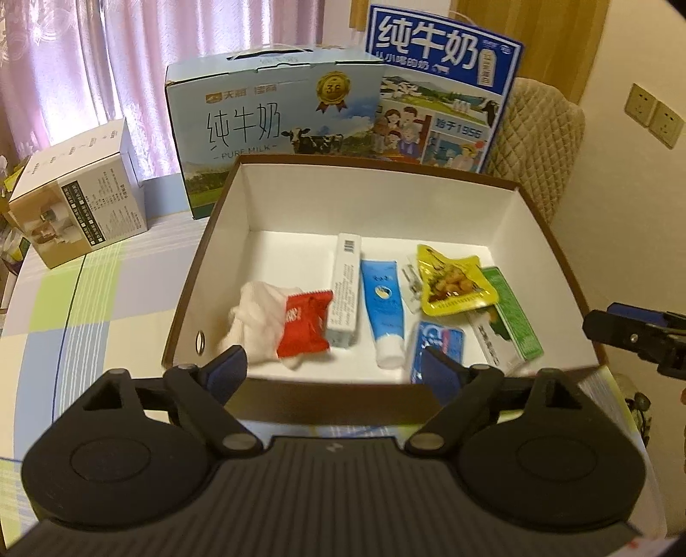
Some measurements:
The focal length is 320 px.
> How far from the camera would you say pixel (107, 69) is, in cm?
79.2
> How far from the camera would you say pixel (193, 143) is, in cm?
33.2
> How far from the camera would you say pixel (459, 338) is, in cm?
29.4
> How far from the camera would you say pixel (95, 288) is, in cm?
32.8
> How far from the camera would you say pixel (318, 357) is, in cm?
30.6
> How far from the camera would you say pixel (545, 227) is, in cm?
29.2
